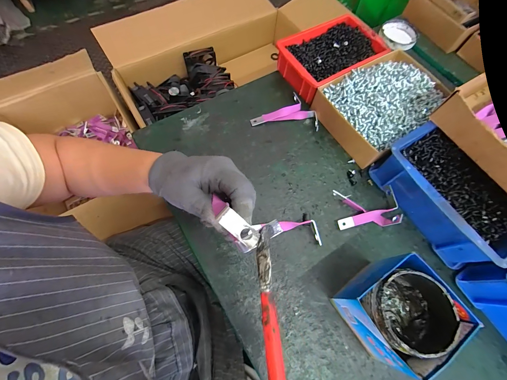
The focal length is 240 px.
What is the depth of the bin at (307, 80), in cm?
48.4
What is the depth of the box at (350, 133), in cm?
43.8
